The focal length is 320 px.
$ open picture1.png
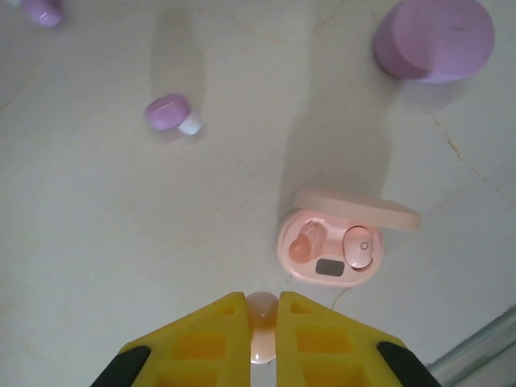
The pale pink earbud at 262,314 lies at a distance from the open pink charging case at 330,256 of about 9 centimetres.
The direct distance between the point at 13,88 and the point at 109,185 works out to 6 centimetres.
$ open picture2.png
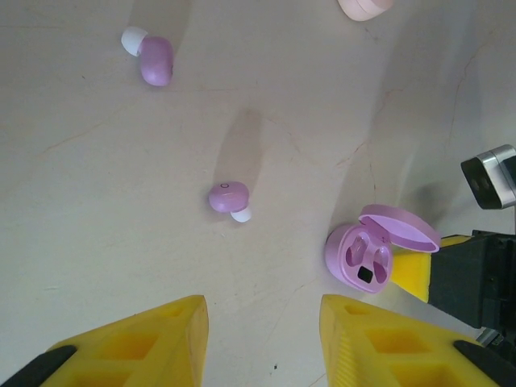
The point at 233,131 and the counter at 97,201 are 8 centimetres apart.
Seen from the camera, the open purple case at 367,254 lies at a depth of 21 centimetres.
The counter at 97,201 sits 14 centimetres from the camera.
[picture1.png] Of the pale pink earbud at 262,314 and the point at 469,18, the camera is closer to the pale pink earbud at 262,314.
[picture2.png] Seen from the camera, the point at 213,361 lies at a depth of 17 centimetres.
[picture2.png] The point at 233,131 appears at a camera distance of 18 centimetres.
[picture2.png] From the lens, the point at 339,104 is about 22 centimetres away.
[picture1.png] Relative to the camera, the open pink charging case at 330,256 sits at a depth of 17 centimetres.
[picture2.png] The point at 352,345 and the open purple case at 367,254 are 16 centimetres apart.
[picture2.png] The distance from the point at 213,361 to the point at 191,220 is 8 centimetres.
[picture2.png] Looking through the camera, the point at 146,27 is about 15 centimetres away.
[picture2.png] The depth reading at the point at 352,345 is 6 centimetres.
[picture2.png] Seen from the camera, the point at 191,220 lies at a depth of 16 centimetres.
